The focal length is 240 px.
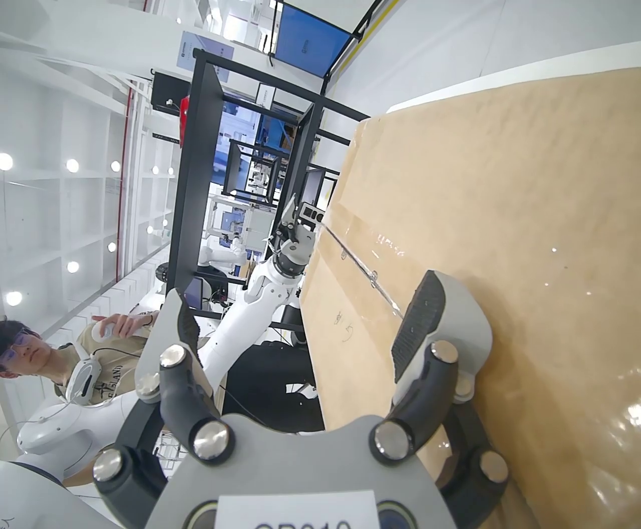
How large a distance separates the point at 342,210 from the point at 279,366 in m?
0.775

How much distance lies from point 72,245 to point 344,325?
545.6 cm

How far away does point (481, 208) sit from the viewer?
0.107 metres

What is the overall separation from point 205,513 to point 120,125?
630.2 centimetres

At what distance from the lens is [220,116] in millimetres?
921

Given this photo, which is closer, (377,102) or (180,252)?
(180,252)

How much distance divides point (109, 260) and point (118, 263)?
7.77 inches

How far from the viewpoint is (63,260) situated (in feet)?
12.347

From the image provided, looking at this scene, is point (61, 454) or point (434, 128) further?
point (61, 454)

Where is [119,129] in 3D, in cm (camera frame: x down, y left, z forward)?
(-264.3, 362.9, 440.9)

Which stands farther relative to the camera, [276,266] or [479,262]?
[276,266]

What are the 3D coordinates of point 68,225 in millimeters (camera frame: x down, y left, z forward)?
(-696, 3891, 3755)

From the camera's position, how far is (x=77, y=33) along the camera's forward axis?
8.755ft

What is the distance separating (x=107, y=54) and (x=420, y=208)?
15.528 ft

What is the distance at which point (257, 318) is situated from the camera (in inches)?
20.47

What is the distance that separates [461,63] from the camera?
1.157 m

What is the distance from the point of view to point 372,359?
0.158 m

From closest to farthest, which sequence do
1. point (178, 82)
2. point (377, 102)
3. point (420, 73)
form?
1. point (420, 73)
2. point (377, 102)
3. point (178, 82)

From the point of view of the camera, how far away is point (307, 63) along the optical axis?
346.4cm

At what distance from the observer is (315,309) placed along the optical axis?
281mm

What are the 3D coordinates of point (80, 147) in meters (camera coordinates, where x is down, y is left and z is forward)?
(-1.941, 3.661, 3.647)

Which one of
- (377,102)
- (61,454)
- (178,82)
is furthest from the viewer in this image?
(178,82)

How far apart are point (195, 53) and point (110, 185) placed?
210.75 inches
